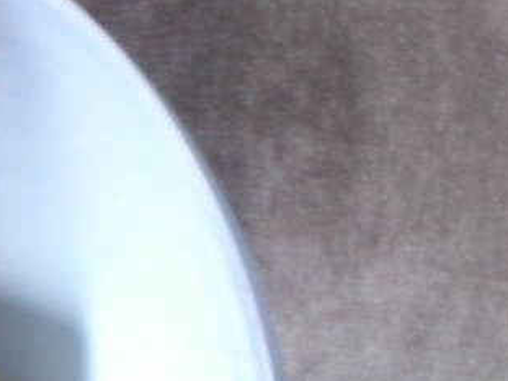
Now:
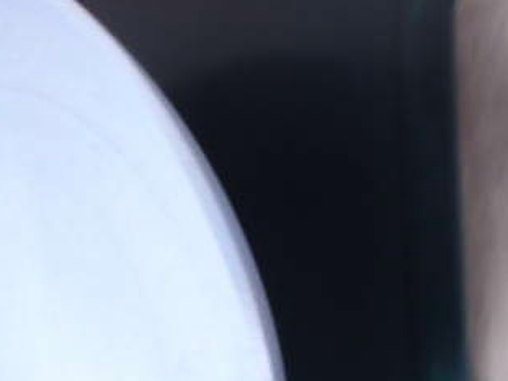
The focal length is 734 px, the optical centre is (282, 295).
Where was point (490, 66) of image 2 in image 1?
out of view
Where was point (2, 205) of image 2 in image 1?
out of view
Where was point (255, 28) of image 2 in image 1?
out of view
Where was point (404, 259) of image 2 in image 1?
out of view
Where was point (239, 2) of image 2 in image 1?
out of view
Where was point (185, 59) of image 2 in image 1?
out of view
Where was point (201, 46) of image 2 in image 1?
out of view
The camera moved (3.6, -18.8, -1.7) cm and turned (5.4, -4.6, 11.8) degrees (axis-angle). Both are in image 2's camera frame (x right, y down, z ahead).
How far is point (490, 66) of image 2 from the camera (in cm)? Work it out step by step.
Same point in image 1: out of view, so can't triangulate
Estimated depth: about 17.4 cm
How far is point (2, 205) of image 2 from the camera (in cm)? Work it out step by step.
Same point in image 1: out of view, so can't triangulate
Estimated depth: about 17.8 cm
